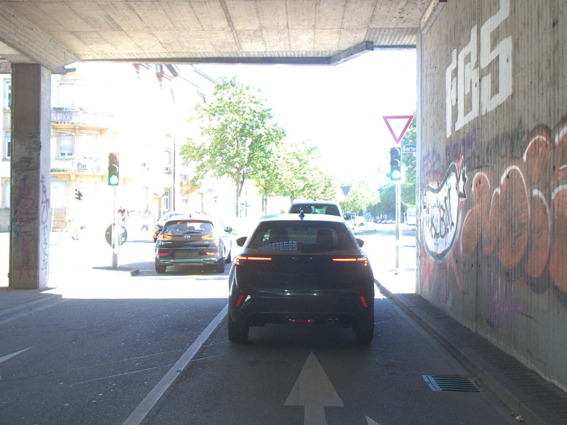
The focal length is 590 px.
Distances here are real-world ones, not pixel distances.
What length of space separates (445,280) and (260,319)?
3.91 metres

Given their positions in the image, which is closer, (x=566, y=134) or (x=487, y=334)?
(x=566, y=134)

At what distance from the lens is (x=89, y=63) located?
1344cm

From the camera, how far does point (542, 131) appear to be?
5452 mm

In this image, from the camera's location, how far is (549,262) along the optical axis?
208 inches

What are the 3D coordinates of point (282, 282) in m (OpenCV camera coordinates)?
(-0.01, 0.74, 6.52)

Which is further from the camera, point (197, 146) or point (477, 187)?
point (197, 146)

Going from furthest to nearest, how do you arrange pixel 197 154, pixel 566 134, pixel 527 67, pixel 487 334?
pixel 197 154 → pixel 487 334 → pixel 527 67 → pixel 566 134

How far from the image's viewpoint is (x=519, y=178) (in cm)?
602

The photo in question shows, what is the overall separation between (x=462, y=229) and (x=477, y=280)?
99cm

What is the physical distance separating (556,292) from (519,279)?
2.94ft

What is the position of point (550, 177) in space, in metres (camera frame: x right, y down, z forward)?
(2.43, -0.31, 5.26)

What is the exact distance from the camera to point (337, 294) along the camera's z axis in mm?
6473

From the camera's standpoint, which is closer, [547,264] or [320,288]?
[547,264]

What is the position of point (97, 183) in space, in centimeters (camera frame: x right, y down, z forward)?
(-1390, -205, 4503)

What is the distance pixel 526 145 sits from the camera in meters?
5.82

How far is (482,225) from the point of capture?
7.26 meters

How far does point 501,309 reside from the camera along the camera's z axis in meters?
6.52

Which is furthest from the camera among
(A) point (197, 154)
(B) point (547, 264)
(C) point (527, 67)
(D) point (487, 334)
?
(A) point (197, 154)

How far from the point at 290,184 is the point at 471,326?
5797cm

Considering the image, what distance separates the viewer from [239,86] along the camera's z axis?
54390mm

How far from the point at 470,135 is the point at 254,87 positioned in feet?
162

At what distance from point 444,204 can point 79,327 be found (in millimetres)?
5671
